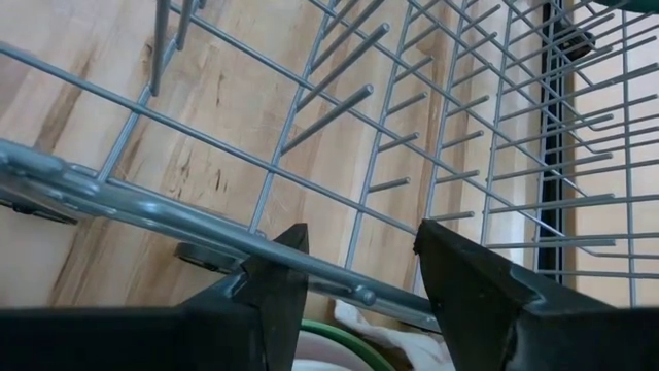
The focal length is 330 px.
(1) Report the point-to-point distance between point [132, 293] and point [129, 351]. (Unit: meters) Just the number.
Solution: 0.186
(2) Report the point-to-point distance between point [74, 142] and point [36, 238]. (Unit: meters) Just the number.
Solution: 0.055
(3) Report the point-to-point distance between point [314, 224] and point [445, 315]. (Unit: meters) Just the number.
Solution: 0.174
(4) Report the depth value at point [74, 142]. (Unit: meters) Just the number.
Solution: 0.189
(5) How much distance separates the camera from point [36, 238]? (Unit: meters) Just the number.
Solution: 0.173
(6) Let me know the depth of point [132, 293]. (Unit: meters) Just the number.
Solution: 0.190
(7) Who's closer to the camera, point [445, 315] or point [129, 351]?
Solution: point [129, 351]
